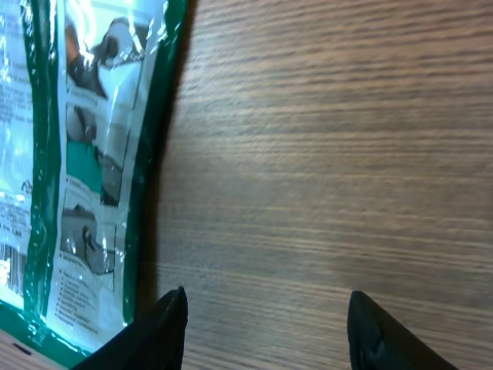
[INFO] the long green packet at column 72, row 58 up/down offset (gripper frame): up 0.061 m
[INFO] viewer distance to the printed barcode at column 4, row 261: 0.208 m
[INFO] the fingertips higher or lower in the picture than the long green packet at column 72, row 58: lower
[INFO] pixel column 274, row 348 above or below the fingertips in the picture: below
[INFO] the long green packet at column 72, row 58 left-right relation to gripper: left
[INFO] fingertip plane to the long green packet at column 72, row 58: 0.092 m
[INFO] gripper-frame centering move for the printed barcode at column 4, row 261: left 0.166 m, down 0.059 m
